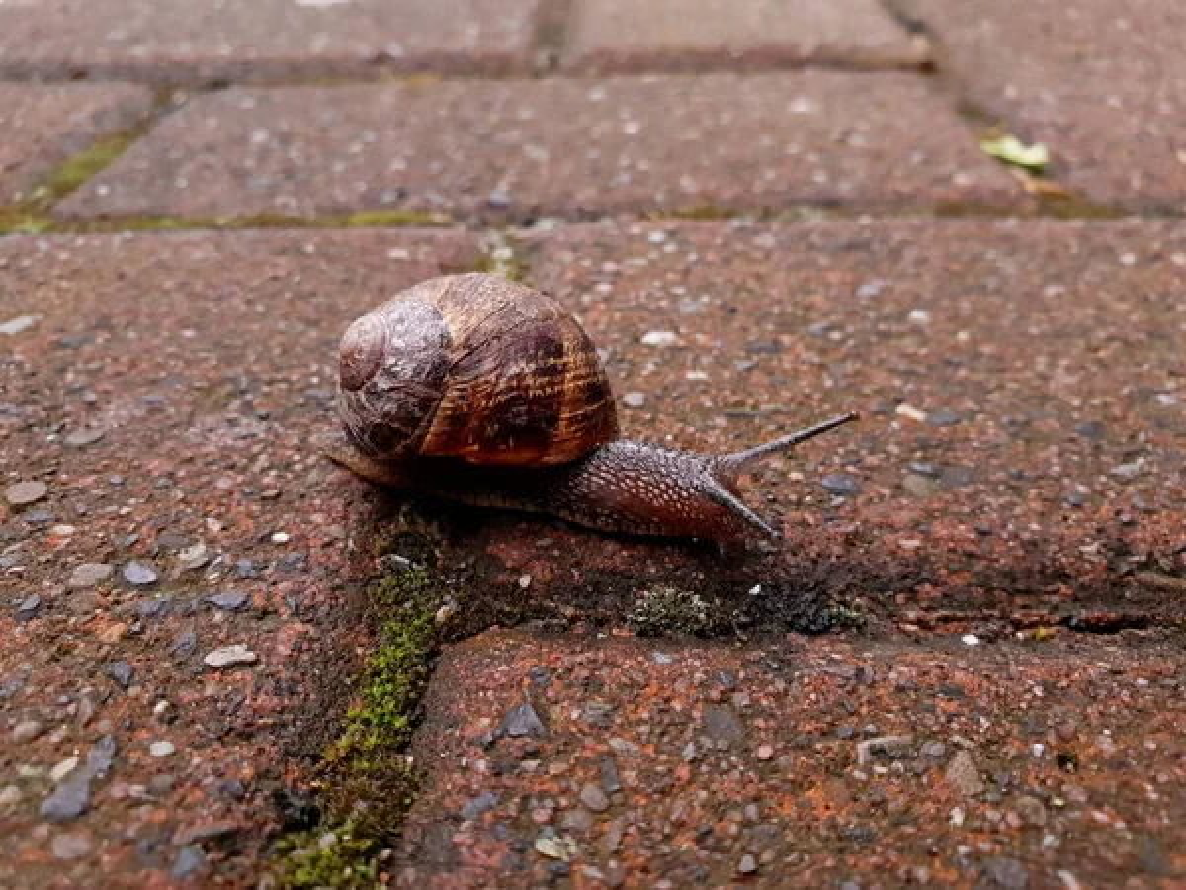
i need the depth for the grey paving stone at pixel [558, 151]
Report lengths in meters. 0.336
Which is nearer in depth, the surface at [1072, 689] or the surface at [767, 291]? surface at [1072, 689]
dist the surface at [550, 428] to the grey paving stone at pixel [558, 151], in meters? 0.101
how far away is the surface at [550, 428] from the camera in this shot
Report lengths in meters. 0.254
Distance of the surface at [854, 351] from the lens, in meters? 0.272
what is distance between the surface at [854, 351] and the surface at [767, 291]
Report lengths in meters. 0.023
